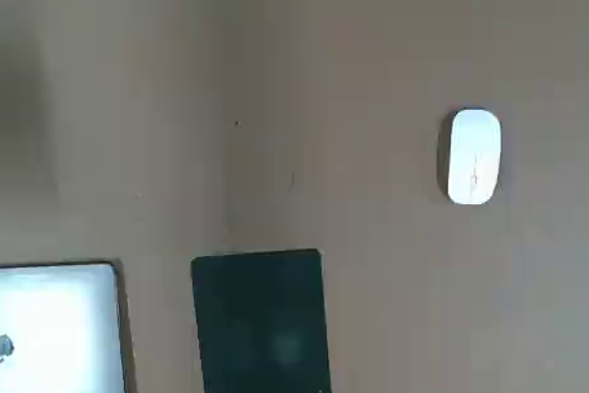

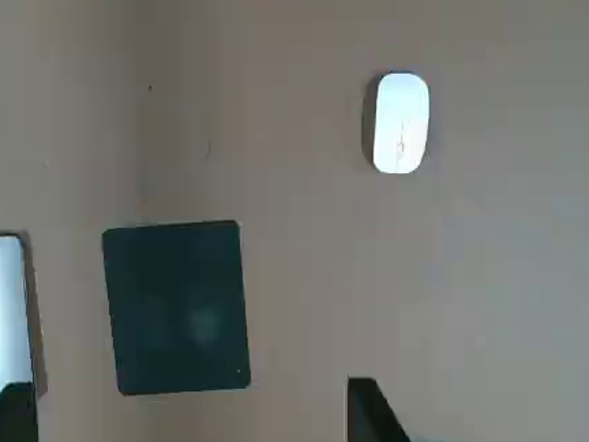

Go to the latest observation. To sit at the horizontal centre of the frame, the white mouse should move left.
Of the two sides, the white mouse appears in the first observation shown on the right.
